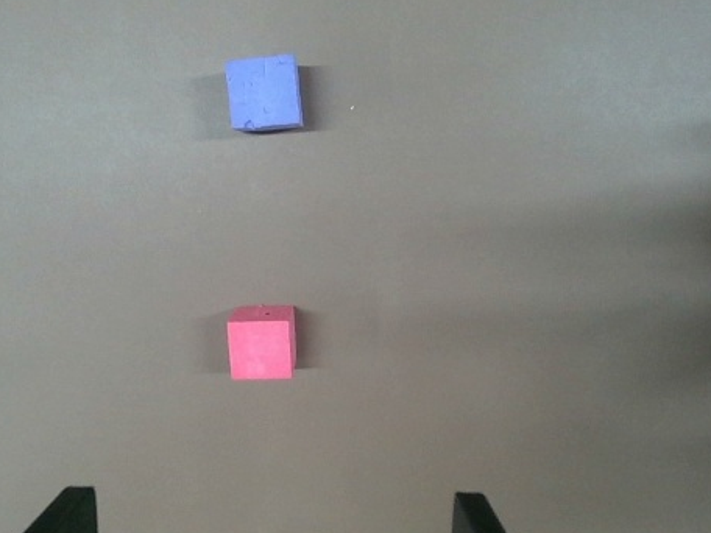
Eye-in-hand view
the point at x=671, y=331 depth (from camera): 0.643 metres
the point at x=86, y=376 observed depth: 0.631 metres
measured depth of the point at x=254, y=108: 0.533 metres
